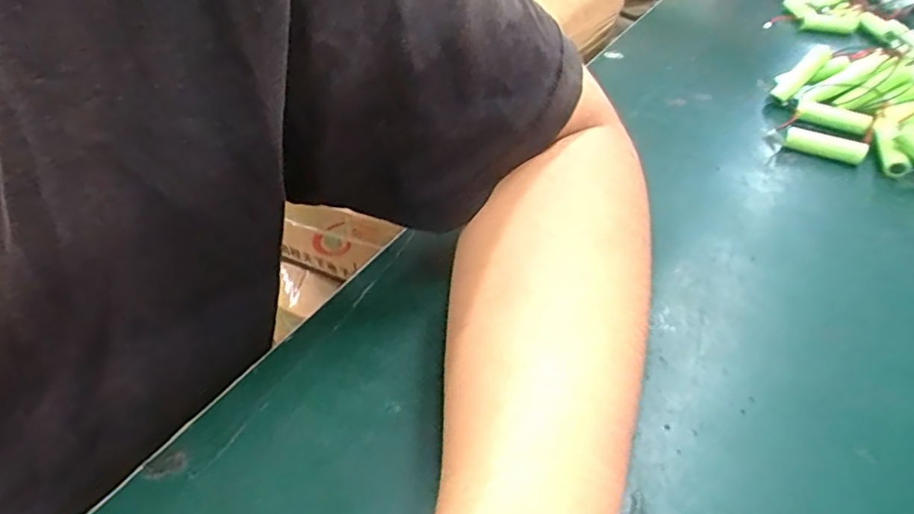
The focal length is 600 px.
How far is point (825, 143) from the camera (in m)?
0.41
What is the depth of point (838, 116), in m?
0.45
